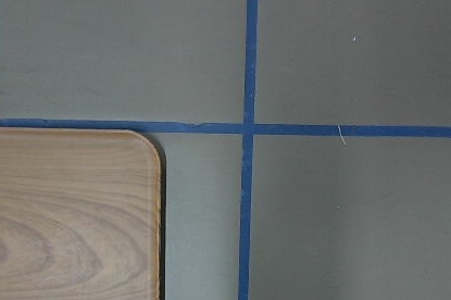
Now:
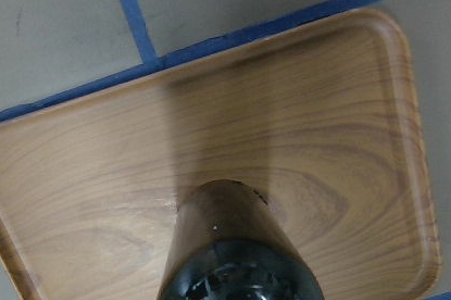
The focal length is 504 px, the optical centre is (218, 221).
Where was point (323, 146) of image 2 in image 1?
[93, 216]
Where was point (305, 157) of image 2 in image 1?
[79, 220]
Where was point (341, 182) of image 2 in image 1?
[101, 247]
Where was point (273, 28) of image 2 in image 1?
[78, 126]
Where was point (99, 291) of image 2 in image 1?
out of view
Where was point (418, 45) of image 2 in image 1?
[175, 169]
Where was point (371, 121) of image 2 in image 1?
[131, 210]
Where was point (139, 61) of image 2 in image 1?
out of view
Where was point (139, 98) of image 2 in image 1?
out of view
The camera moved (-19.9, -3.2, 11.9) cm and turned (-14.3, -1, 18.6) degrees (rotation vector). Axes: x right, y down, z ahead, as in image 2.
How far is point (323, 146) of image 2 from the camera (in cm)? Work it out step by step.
In image 1: (93, 216)
Lens distortion: small
With the camera's turn undone = (93, 216) rotated by (14.3, 1, -18.6) degrees = (84, 130)
Parallax in x = 84 - 323 = -239 px
Pixels from centre = 84 - 218 = -134 px
Depth = (focal length * move right - pixels from centre * move ahead) / parallax = (504 * (-19.9) - (-134) * 11.9) / (-239) = (-10029.6 - (-1594.6)) / (-239) = -8435 / (-239) = 35.3 cm
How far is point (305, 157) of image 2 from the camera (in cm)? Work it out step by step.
In image 1: (79, 220)
Lens distortion: small
With the camera's turn undone = (79, 220) rotated by (14.3, 1, -18.6) degrees = (72, 139)
Parallax in x = 72 - 305 = -233 px
Pixels from centre = 72 - 218 = -146 px
Depth = (focal length * move right - pixels from centre * move ahead) / parallax = (504 * (-19.9) - (-146) * 11.9) / (-233) = (-10029.6 - (-1737.4)) / (-233) = -8292.2 / (-233) = 35.6 cm
